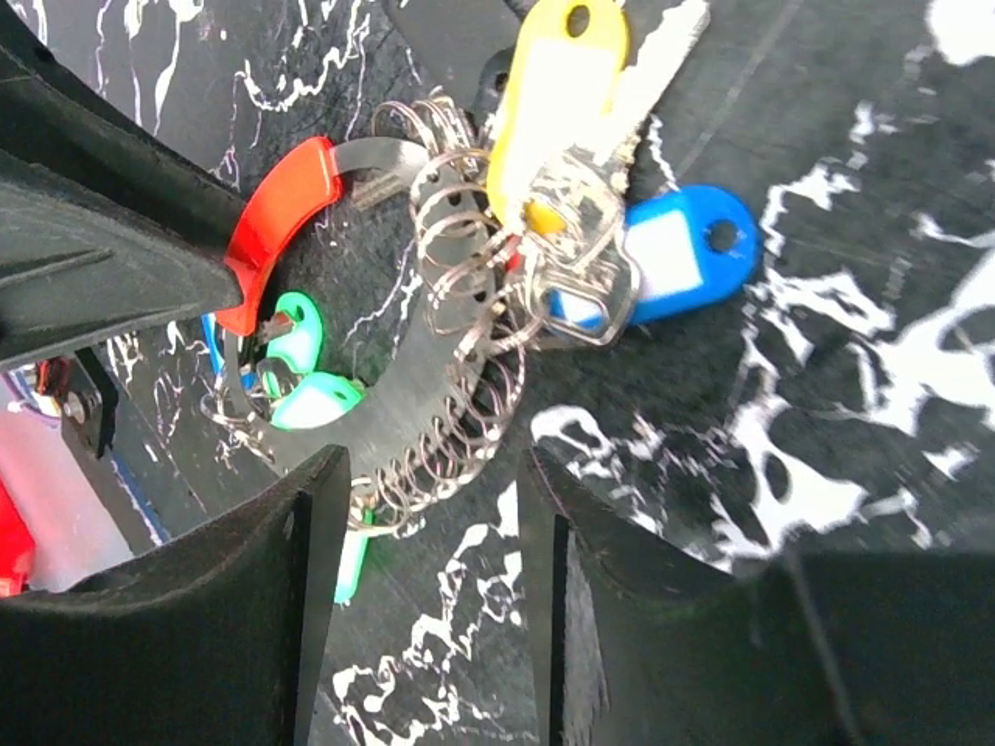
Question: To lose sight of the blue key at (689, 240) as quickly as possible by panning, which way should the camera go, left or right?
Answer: left

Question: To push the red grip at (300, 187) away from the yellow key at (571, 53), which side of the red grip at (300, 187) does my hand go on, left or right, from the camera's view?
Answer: right

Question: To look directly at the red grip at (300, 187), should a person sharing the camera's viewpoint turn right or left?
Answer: left

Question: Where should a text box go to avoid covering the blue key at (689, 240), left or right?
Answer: left

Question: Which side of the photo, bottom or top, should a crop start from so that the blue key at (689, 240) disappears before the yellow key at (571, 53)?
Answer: bottom

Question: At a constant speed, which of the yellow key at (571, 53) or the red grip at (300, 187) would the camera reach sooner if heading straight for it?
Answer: the yellow key

